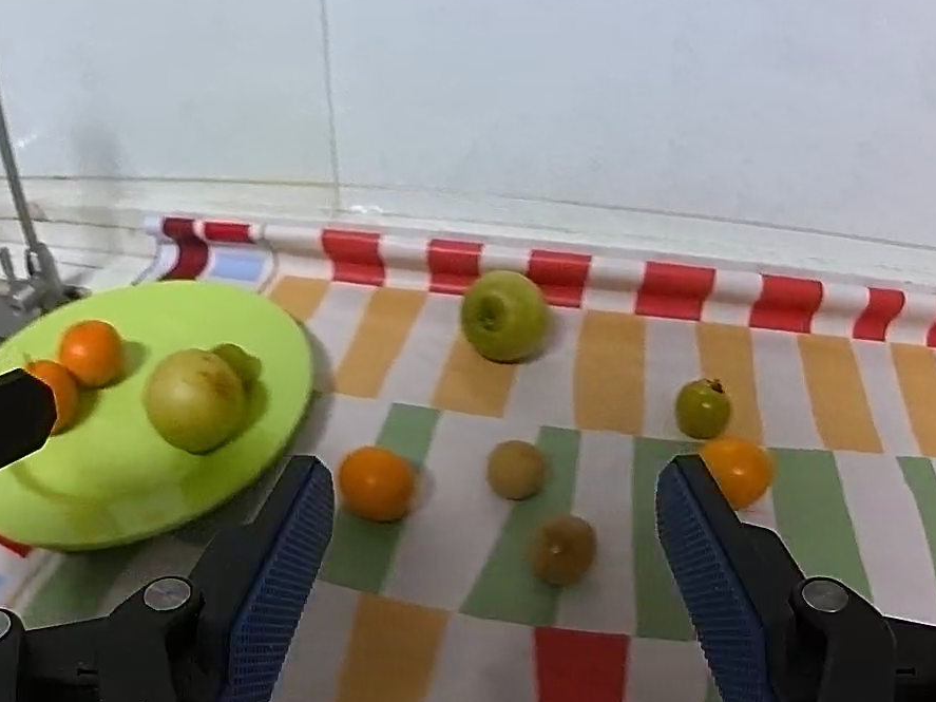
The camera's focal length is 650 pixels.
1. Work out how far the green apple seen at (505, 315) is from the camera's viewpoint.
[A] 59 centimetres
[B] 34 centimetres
B
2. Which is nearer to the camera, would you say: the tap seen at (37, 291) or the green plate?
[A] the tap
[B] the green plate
B
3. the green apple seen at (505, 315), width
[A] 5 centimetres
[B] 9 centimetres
A
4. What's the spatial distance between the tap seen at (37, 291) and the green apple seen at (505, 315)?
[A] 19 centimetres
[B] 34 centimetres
B
